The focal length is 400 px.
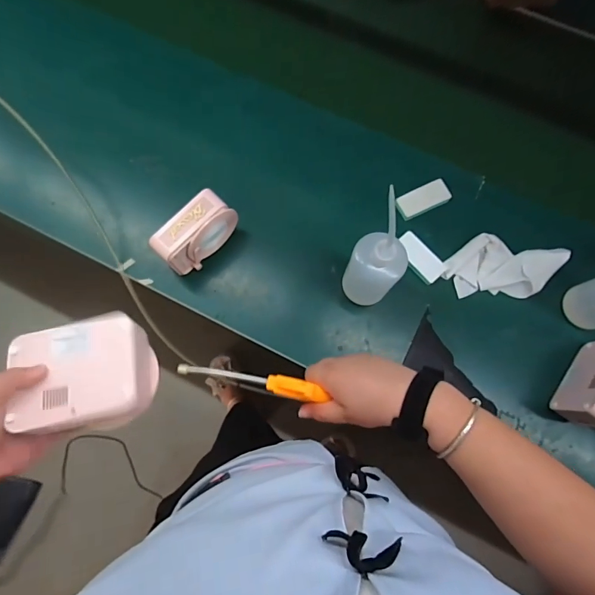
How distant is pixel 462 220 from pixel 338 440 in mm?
797

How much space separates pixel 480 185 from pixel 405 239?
179mm

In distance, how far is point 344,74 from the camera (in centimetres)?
102.2

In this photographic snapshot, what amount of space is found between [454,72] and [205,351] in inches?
40.80

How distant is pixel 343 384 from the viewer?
1.355 feet

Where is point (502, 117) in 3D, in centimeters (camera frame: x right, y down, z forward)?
(43.7, -38.5, 86.1)

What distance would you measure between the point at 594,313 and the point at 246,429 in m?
0.90

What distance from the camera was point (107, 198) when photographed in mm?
750

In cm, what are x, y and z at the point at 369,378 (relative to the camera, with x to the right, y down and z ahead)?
(7.2, 8.0, 40.2)

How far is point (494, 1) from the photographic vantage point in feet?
2.61

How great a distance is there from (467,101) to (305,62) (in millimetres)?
424

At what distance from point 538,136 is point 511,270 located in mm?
344

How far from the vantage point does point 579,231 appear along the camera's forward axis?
753mm

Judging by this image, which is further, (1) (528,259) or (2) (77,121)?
(2) (77,121)

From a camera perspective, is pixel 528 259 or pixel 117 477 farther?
pixel 117 477

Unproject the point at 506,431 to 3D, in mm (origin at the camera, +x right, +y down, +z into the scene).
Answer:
(188, 121, 363)

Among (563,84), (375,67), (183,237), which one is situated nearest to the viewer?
(183,237)

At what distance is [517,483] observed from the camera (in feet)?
1.10

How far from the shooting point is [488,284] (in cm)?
67.1

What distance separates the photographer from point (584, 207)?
75.3 cm

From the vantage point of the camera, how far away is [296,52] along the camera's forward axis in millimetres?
1046

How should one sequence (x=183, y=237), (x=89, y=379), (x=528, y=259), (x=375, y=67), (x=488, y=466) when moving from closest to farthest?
1. (x=488, y=466)
2. (x=89, y=379)
3. (x=183, y=237)
4. (x=528, y=259)
5. (x=375, y=67)

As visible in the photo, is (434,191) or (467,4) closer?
(434,191)
